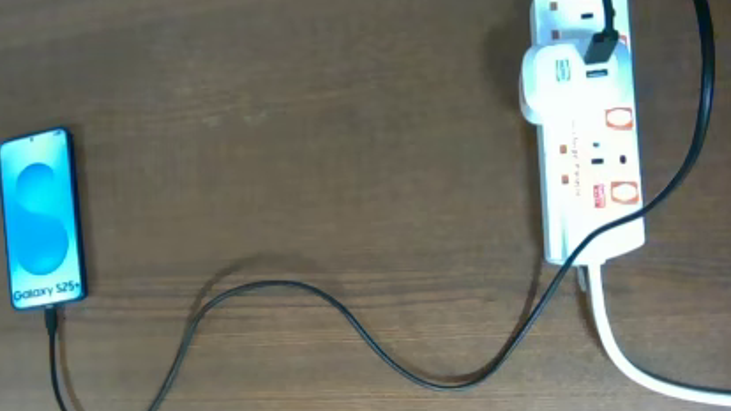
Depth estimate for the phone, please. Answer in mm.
521 mm.
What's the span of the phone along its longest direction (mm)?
157 mm.
